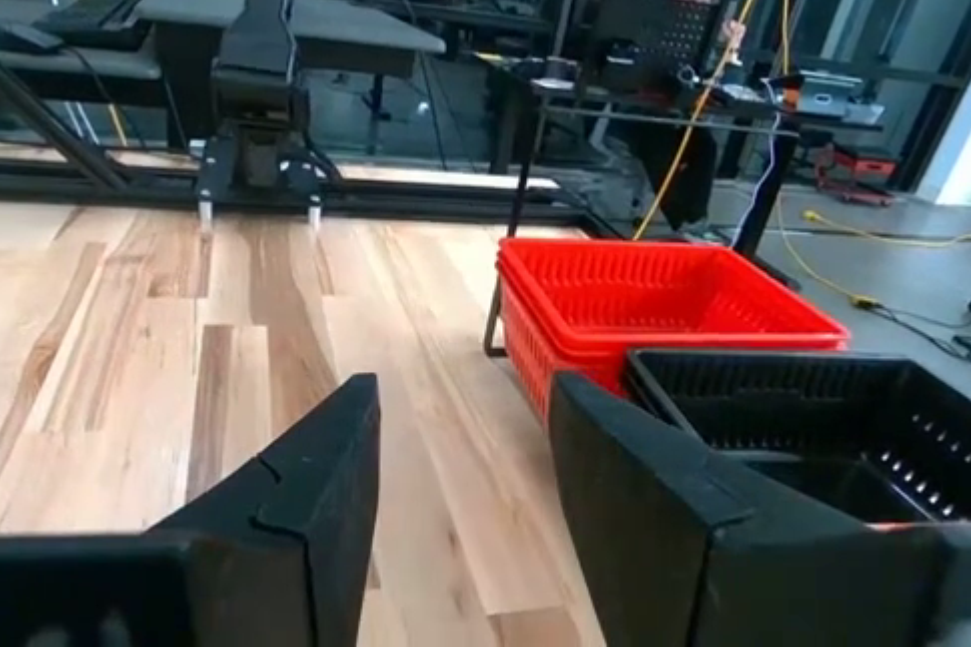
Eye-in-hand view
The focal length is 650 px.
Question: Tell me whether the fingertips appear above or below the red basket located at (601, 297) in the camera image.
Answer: below

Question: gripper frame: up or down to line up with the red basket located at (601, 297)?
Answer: down

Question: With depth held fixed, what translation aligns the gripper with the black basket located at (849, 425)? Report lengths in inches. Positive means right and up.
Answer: (+8.0, -4.6)

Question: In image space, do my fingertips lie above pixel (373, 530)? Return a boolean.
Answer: true

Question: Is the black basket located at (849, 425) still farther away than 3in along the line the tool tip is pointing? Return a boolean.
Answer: true

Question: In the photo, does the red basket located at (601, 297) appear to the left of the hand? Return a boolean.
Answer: false

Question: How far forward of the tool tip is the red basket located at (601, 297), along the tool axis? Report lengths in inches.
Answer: 11.5

